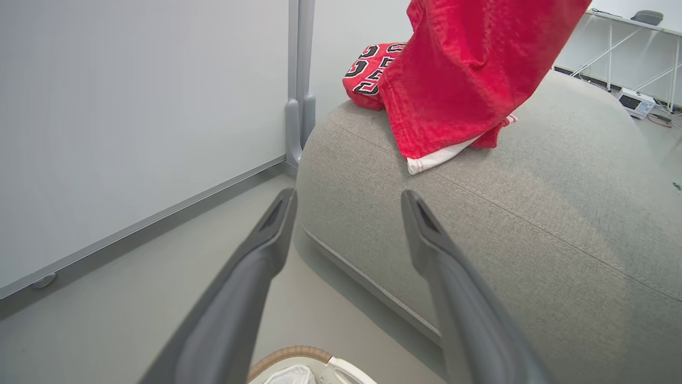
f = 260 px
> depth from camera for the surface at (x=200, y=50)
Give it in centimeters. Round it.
~44 centimeters
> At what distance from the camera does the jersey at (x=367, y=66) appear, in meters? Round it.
~0.40 meters
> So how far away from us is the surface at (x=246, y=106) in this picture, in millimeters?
~574 millimeters
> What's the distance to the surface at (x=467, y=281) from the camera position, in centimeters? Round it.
~6 centimeters
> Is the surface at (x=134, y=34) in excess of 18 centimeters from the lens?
Yes
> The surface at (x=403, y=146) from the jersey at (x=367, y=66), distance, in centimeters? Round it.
~16 centimeters
